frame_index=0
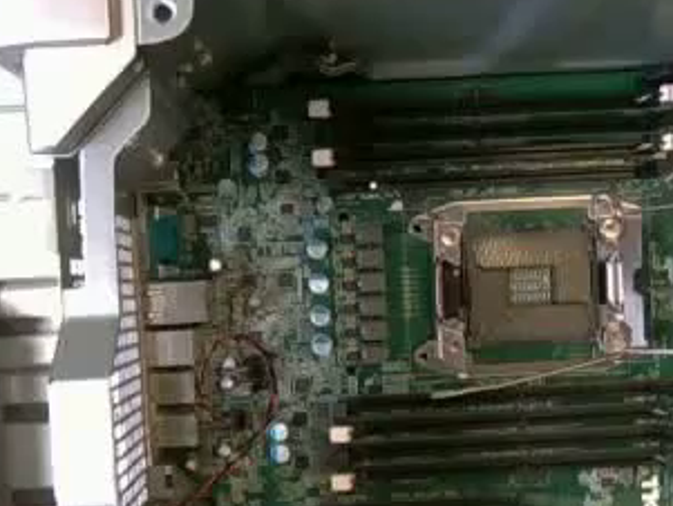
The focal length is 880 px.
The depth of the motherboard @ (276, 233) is 38 centimetres.
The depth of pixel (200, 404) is 37 centimetres.
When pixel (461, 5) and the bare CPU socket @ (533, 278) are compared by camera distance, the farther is the bare CPU socket @ (533, 278).
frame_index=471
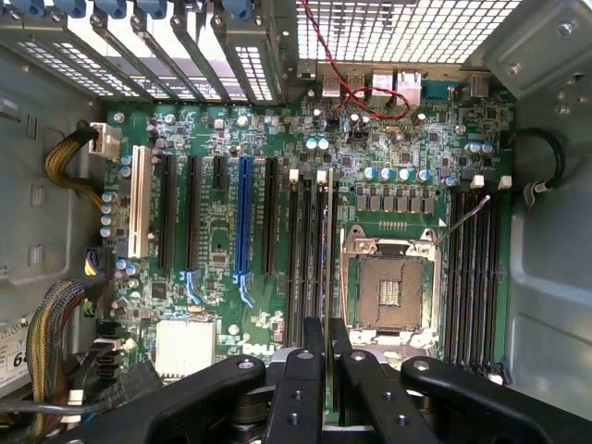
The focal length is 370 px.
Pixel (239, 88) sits 26 centimetres from the camera.
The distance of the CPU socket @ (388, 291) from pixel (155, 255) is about 19 centimetres.
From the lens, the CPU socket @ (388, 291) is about 28 centimetres away.
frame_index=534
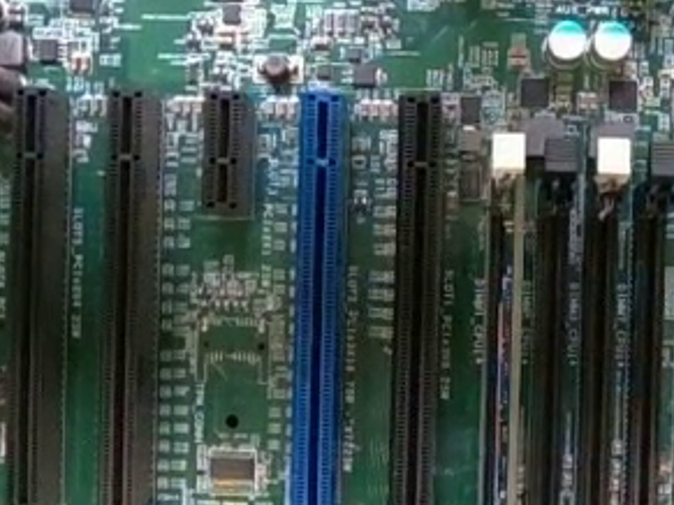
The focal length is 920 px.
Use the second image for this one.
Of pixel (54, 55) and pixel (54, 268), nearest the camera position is pixel (54, 55).
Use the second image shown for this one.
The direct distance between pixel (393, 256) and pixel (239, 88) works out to 17 centimetres.
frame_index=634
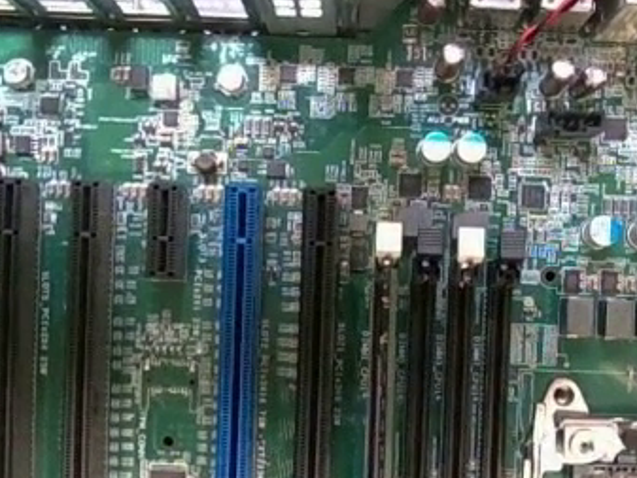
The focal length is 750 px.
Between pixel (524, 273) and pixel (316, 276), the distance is 6 centimetres.
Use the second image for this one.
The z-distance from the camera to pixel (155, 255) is 29 centimetres.
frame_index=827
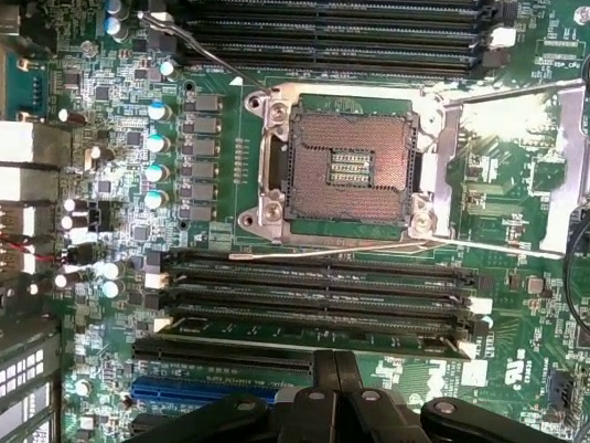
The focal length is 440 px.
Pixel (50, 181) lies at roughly 21 centimetres from the camera.
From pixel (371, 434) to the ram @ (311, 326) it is 12 centimetres.
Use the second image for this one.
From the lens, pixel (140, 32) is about 18 centimetres away.
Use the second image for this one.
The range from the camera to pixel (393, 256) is 28 centimetres.
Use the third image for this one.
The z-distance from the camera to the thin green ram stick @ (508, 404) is 19 centimetres.
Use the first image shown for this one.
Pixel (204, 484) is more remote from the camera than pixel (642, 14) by 8 centimetres.
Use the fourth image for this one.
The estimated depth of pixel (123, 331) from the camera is 20 centimetres.
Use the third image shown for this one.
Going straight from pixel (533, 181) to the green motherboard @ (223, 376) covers 8 centimetres.
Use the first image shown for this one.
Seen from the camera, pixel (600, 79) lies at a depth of 39 centimetres.
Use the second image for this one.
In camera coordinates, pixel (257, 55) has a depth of 20 centimetres.
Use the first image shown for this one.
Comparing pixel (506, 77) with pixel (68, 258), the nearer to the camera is pixel (68, 258).
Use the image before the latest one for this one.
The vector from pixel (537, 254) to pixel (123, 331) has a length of 12 centimetres.
